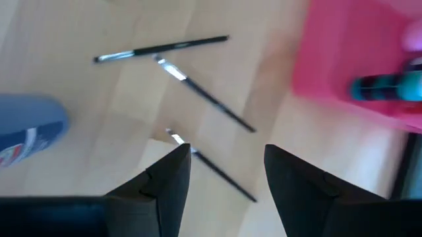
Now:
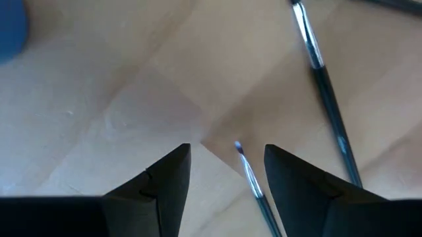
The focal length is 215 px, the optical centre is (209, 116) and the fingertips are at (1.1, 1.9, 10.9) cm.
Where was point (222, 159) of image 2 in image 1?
[164, 141]
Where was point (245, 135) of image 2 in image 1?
[171, 123]
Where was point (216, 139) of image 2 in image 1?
[156, 132]
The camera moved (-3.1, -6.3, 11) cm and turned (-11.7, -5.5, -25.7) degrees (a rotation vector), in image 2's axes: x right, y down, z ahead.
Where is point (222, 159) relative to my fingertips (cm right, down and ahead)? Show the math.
In image 1: (164, 141)
Lens distortion: small
With the camera's turn undone = (164, 141) rotated by (11.7, 5.5, 25.7) degrees = (188, 81)
Disparity in y = 81 - 159 = -78 px
Pixels from centre = 81 - 116 = -35 px
Depth = (focal length · move down - pixels from centre · move ahead) / disparity = (215 · (-6.3) - (-35) · 11) / (-78) = (-1354.5 - (-385)) / (-78) = -969.5 / (-78) = 12.4 cm
Right of the camera = (x - centre x) · depth / focal length = (222 - 209) · 12.4 / 215 = 0.7 cm
Down from the camera = (y - centre y) · depth / focal length = (159 - 116) · 12.4 / 215 = 2.5 cm
From the fingertips = (right, down, depth) - fingertips = (0.7, 2.5, 12.4) - (1.1, 1.9, 10.9) = (-0.4, 0.6, 1.5) cm
Would the fingertips close on that exact spot? maybe
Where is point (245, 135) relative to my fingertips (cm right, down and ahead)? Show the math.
In image 1: (171, 123)
Lens distortion: small
With the camera's turn undone = (171, 123) rotated by (11.7, 5.5, 25.7) degrees = (201, 67)
Disparity in y = 67 - 135 = -68 px
Pixels from centre = 67 - 116 = -49 px
Depth = (focal length · move down - pixels from centre · move ahead) / disparity = (215 · (-6.3) - (-49) · 11) / (-68) = (-1354.5 - (-539)) / (-68) = -815.5 / (-68) = 12.0 cm
Right of the camera = (x - centre x) · depth / focal length = (245 - 209) · 12.0 / 215 = 2.0 cm
Down from the camera = (y - centre y) · depth / focal length = (135 - 116) · 12.0 / 215 = 1.1 cm
From the fingertips = (right, down, depth) - fingertips = (2.0, 1.1, 12.0) - (1.1, 1.9, 10.9) = (0.9, -0.8, 1.1) cm
Would the fingertips close on that exact spot? maybe
